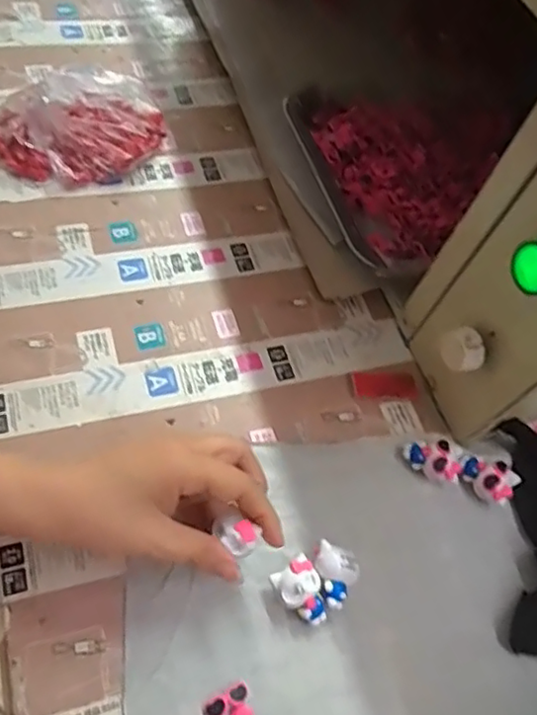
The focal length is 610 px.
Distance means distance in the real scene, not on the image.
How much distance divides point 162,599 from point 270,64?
47.2 cm

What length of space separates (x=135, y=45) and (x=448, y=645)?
0.568m

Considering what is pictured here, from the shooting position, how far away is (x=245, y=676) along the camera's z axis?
1.061ft

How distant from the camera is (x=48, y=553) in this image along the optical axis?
0.336m

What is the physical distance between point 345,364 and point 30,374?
21.6cm

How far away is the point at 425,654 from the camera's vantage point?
352mm

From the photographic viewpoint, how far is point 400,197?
0.492 metres

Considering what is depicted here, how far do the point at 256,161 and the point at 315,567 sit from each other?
339 mm

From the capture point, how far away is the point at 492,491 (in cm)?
39.4

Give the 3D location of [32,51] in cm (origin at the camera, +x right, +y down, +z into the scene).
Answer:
(-21.4, -27.7, 54.5)

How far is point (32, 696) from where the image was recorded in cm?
30.1

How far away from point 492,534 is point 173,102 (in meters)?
0.435

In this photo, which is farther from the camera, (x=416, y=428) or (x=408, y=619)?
(x=416, y=428)

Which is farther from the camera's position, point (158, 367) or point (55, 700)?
point (158, 367)

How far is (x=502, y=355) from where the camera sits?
1.219 ft

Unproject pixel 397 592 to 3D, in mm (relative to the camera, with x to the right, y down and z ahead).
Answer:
(75, 138, 366)

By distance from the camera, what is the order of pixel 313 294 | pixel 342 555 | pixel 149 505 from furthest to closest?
1. pixel 313 294
2. pixel 342 555
3. pixel 149 505

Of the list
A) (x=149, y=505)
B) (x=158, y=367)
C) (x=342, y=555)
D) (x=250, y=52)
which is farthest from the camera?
(x=250, y=52)

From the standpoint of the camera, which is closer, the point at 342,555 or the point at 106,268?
the point at 342,555

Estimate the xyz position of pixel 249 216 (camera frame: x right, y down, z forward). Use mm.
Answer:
(-16, -113, 497)

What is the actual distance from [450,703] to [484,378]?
186 mm

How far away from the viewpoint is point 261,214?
0.501 m

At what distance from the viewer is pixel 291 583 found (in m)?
0.338
